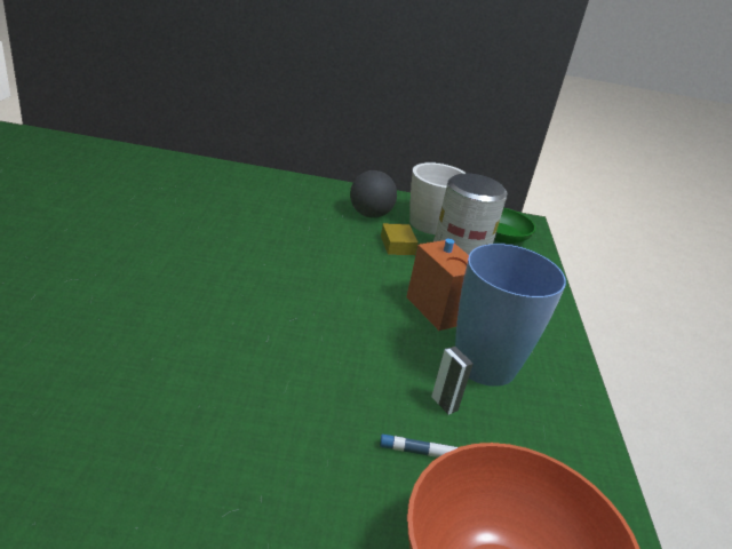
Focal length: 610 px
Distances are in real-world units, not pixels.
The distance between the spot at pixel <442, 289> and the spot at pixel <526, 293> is 3.5 in.
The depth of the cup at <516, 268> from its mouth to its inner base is 4.4 in.
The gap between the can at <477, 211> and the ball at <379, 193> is 3.2 in.
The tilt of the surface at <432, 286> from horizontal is 90°.
